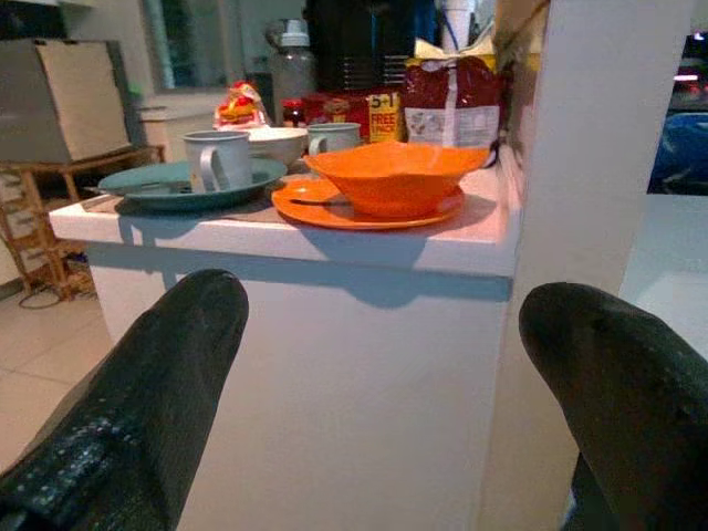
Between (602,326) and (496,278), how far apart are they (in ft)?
1.21

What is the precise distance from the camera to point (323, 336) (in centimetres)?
52.8

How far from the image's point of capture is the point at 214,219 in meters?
0.49

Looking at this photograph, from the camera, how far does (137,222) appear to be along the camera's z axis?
0.50 metres

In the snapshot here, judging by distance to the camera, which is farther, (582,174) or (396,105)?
(396,105)

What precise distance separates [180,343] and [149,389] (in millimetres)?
11

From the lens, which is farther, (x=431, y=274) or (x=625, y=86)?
(x=431, y=274)

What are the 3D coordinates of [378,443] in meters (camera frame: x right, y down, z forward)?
(0.032, 0.238, 0.581)

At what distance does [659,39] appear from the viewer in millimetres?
315

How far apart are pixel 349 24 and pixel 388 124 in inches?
11.67

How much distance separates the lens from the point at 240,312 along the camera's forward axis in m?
0.10

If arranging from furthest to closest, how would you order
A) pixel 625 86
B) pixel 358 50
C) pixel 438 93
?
pixel 358 50 → pixel 438 93 → pixel 625 86

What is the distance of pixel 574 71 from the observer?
1.107 ft

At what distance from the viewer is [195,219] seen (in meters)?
0.49

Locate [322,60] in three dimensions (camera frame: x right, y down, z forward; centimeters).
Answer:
(-6.6, -42.0, 93.5)

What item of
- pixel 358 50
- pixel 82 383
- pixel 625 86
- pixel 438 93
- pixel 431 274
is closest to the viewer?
pixel 82 383

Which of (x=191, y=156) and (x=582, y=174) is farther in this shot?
(x=191, y=156)

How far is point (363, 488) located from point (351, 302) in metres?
0.31

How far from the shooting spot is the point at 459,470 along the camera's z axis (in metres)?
0.56

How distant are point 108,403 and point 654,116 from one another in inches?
15.69

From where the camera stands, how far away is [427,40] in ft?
2.91

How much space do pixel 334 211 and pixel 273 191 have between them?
0.10 meters

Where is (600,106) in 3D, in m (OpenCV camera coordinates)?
(0.190, -0.118, 0.343)
